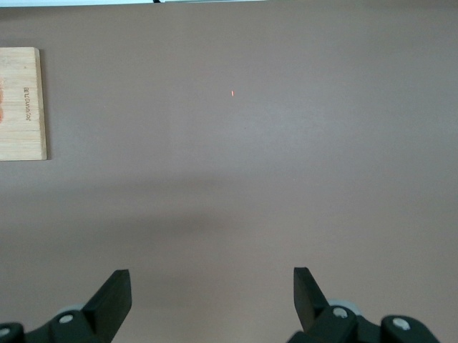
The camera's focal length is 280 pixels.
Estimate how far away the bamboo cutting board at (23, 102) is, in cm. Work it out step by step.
Physical span: about 23.9 cm
Edge pixels: (23, 47), (23, 159)
Span in the image = 159 - 47 = 112 px
Depth = focal length * physical span / span in the image = 280 * 23.9 / 112 = 59.8 cm
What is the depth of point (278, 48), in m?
0.59
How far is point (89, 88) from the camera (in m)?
0.60
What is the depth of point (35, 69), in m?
0.59
